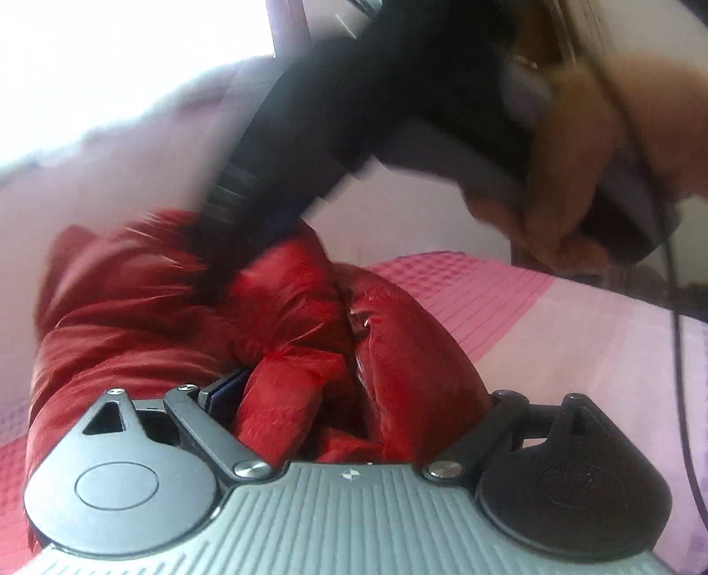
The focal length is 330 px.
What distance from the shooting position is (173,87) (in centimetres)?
37.6

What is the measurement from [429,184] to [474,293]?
316 mm

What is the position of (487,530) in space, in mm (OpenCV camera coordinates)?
(25, 42, 45)

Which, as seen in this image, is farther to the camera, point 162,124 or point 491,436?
point 162,124

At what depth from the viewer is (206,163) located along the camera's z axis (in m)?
0.42

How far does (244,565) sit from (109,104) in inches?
21.73

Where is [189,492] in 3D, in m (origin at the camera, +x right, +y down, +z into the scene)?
(-0.033, 0.039, 0.052)

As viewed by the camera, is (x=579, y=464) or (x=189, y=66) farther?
(x=189, y=66)

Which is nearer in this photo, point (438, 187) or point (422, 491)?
point (422, 491)

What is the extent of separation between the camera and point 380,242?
23.68 inches

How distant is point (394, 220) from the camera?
0.61 metres

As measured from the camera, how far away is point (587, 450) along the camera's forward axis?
0.191 feet

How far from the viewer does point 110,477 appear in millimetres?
49

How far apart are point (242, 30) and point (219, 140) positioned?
26.1 cm

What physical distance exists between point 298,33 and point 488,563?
2.212 feet

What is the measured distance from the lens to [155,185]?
38.2 centimetres

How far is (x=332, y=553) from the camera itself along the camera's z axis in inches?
1.67

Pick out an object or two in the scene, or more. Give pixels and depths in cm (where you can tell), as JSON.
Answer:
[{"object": "red puffy jacket", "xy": [310, 336]}, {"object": "pale sheet", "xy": [575, 354]}, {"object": "black cable", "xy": [677, 331]}, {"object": "pink bed cover", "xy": [465, 287], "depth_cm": 45.9}]
